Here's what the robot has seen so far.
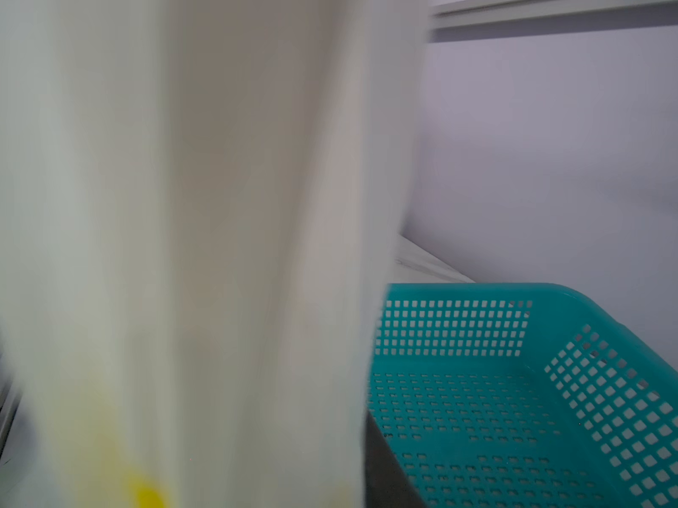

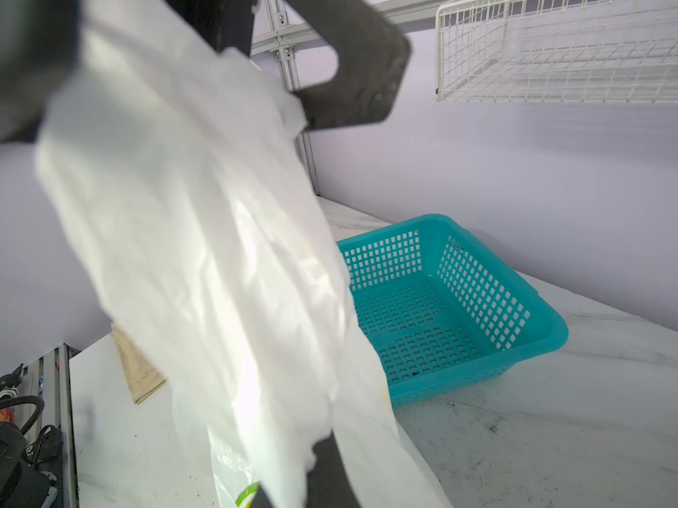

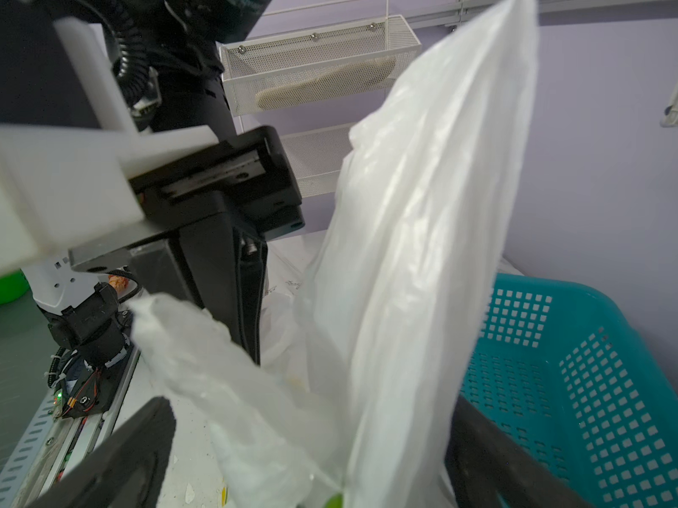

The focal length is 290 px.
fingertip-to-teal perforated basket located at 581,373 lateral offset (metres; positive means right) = +0.331
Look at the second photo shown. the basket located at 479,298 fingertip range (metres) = 0.417
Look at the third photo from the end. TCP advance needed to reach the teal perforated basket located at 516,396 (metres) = 0.167
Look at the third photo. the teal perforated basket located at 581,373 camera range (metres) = 0.333
